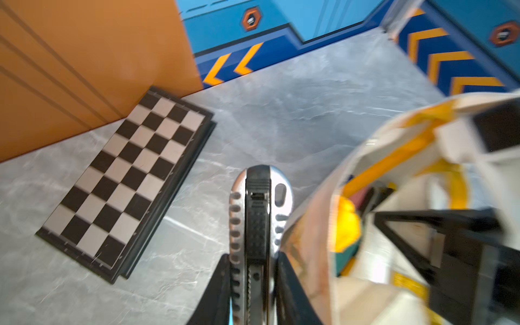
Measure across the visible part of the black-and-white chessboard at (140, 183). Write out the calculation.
Actual size ≈ 16.1 cm
Opposite edges: (97, 155), (169, 203)
Apparent size = √((169 - 97)² + (203 - 155)²) = 87 px
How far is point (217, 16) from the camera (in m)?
0.338
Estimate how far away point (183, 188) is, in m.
0.359
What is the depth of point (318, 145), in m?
0.401
